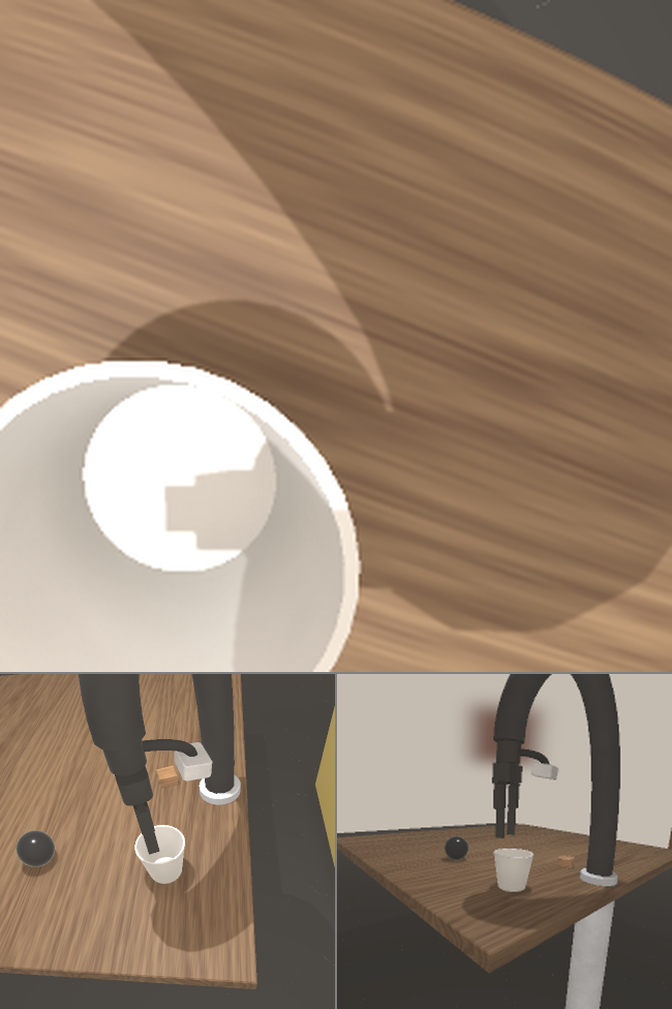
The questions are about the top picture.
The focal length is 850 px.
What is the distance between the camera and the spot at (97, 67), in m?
approx. 0.227 m

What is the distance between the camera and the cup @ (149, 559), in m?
approx. 0.237 m

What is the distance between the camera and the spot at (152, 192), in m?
approx. 0.231 m

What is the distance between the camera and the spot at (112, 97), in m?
approx. 0.228 m

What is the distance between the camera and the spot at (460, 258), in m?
approx. 0.240 m

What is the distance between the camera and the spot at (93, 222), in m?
approx. 0.231 m

